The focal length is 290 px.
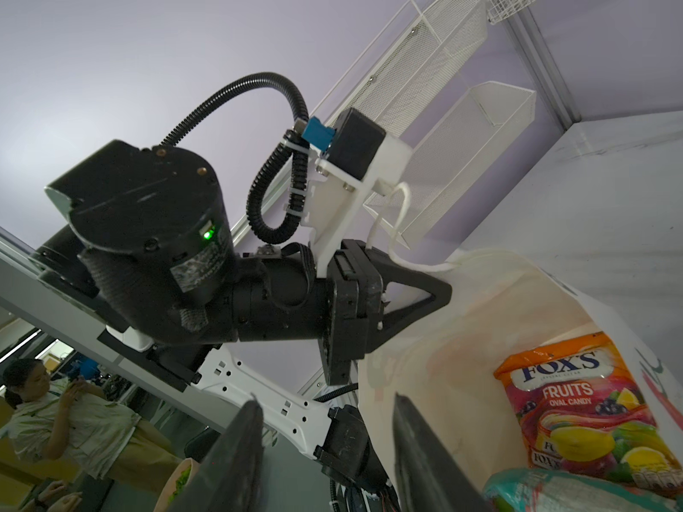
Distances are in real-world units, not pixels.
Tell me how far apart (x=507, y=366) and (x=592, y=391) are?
0.065 metres

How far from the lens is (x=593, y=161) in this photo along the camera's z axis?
22.71 inches

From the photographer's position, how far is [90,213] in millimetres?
106

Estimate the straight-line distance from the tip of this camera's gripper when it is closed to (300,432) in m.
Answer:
0.344

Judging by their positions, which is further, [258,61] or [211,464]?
[258,61]

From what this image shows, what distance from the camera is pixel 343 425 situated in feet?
1.325

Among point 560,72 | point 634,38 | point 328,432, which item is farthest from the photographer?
point 560,72

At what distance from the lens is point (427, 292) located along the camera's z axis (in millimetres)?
218

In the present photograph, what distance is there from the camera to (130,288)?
0.379ft

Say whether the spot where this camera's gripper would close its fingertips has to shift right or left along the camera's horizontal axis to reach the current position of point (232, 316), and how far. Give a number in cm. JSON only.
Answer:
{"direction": "left", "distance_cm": 5.9}

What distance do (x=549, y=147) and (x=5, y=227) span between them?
1.182 m

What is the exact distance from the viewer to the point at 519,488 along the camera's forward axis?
0.776 feet

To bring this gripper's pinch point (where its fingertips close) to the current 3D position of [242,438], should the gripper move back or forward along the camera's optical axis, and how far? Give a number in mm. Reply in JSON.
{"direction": "back", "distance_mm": 20}

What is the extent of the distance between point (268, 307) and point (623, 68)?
0.773 metres

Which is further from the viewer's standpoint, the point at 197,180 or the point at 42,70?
the point at 42,70

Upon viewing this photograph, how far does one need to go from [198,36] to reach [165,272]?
1.861ft

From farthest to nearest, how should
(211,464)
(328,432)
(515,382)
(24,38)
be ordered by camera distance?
(24,38) → (328,432) → (515,382) → (211,464)

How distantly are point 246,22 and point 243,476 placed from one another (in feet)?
2.112

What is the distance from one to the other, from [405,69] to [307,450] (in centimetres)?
64.1

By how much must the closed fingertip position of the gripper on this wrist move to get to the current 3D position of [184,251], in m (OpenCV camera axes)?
(-0.057, -0.049, 0.018)

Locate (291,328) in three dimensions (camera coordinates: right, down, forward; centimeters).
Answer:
(-3.2, 4.2, 18.1)

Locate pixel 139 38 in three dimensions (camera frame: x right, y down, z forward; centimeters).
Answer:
(-35.8, -36.2, 47.6)

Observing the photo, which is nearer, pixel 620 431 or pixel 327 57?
pixel 620 431

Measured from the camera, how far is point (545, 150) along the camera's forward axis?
0.715 metres

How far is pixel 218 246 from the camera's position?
12.9 cm

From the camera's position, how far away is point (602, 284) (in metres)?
0.433

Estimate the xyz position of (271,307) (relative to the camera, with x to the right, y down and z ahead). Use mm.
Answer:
(-43, 29, 172)
